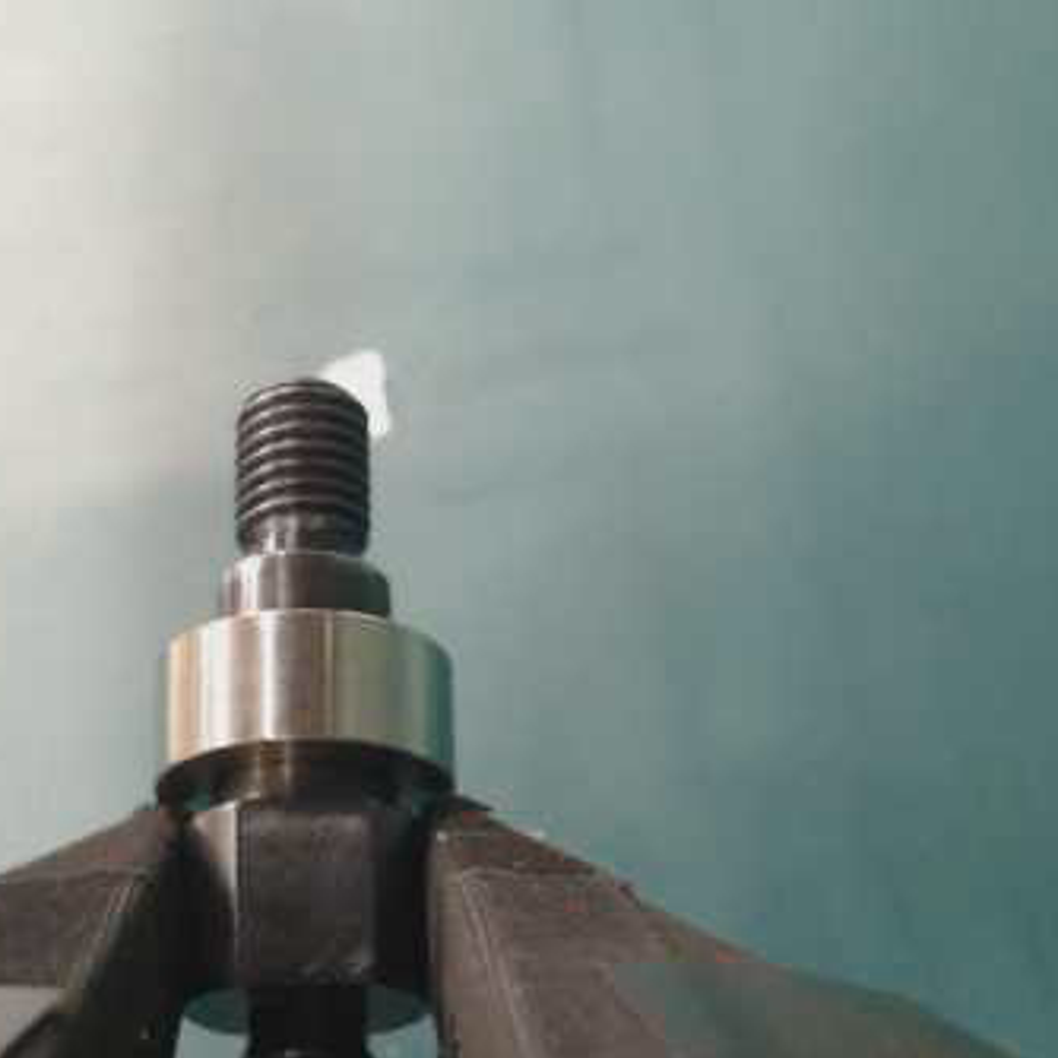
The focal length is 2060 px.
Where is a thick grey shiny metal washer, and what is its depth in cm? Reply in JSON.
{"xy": [302, 673], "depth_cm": 15.0}
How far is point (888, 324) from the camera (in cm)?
24.8
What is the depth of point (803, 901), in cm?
21.8
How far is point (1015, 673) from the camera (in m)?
0.23
